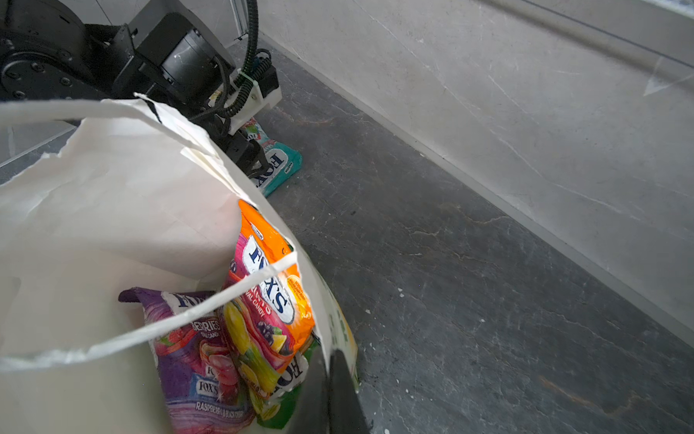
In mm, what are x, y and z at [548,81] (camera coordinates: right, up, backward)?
(231, 146, -311)

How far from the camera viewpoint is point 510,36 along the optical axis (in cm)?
30.9

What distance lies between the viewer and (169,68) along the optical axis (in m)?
0.20

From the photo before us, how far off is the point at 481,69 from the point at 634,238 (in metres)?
0.28

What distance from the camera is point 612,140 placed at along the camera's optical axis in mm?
304

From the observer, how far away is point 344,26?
465mm

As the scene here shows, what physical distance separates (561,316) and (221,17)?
0.88 m

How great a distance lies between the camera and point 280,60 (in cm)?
58.0

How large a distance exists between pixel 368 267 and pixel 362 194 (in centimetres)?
11.6

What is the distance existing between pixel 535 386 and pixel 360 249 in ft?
0.84

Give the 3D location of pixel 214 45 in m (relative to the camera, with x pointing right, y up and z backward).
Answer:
(-0.110, 0.133, -0.208)

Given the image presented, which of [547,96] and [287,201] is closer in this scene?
[547,96]

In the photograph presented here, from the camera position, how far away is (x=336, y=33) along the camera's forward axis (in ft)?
1.60

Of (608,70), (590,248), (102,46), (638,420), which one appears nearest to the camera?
(102,46)

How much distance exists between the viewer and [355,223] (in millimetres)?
406

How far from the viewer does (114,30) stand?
0.672 ft

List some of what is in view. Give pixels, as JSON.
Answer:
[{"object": "cord handle", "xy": [215, 300]}]

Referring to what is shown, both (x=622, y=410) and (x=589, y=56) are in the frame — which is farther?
(x=622, y=410)
